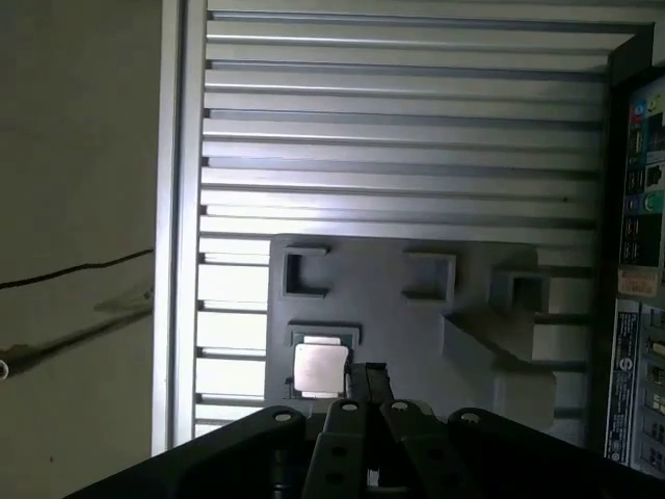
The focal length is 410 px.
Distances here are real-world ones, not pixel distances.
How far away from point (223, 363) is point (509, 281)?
0.235m

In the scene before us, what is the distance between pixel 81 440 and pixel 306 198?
1274 mm

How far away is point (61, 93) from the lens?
115.0 centimetres

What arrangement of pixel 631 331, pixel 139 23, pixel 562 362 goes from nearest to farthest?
pixel 631 331 → pixel 562 362 → pixel 139 23

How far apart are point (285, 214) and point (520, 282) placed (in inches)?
7.48

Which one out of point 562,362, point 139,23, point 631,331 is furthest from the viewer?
point 139,23

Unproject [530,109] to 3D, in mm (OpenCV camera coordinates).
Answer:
(160, -117, 331)

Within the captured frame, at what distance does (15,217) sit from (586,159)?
1385 millimetres

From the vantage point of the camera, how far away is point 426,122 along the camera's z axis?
333 mm

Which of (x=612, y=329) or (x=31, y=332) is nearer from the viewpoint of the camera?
(x=612, y=329)

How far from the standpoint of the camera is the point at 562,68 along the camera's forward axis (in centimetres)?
32.9

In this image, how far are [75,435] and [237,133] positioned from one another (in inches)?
49.98

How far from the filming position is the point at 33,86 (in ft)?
3.768

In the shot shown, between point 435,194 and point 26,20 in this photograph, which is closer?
point 435,194

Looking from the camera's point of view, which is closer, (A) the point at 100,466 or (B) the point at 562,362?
(B) the point at 562,362

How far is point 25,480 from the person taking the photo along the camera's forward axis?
1.221m

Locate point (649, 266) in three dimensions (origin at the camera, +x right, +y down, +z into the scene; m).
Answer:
(0.221, 0.009, 0.284)

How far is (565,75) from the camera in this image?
32.9 centimetres

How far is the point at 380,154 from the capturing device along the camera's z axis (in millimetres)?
335

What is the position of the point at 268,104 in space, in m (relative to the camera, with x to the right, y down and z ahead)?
(-0.053, -0.123, 0.335)

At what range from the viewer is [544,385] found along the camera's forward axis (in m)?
0.194

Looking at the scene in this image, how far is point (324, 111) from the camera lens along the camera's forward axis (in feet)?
1.099

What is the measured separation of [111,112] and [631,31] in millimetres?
1215
